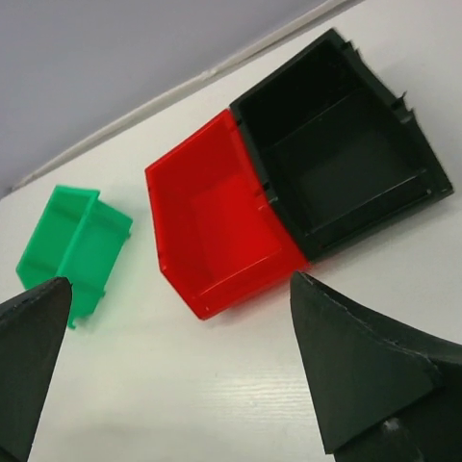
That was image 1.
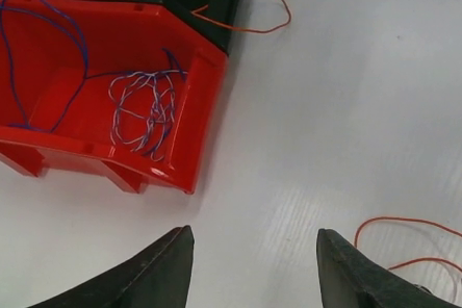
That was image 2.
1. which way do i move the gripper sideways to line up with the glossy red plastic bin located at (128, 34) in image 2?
left
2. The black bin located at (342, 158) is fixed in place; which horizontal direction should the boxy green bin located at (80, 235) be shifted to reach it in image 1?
right
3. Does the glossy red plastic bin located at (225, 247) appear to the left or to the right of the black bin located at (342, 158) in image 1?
left
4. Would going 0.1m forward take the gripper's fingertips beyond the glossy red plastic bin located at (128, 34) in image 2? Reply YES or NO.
NO
